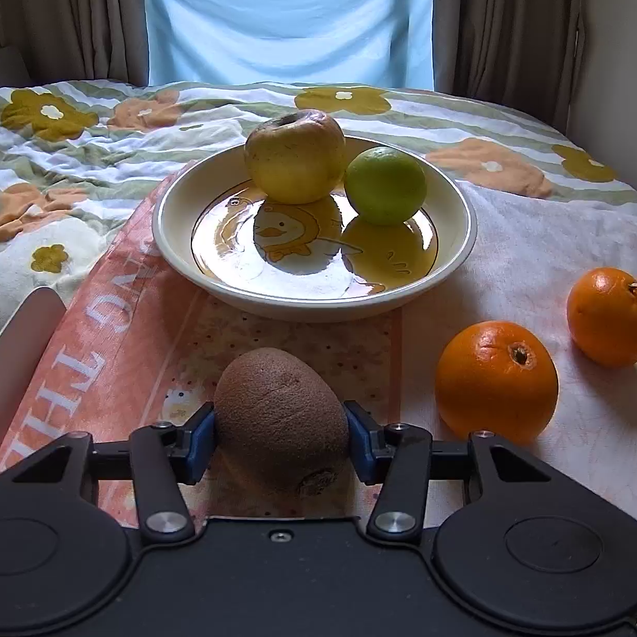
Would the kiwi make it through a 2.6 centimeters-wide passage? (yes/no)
no
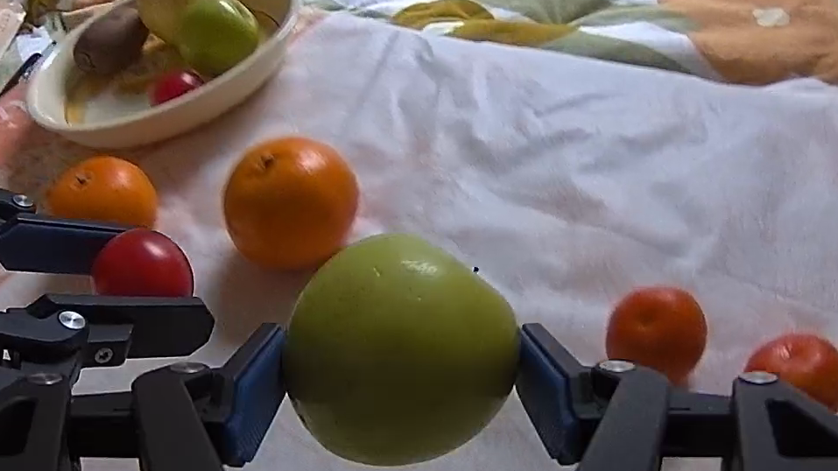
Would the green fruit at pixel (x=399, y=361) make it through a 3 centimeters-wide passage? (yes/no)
no
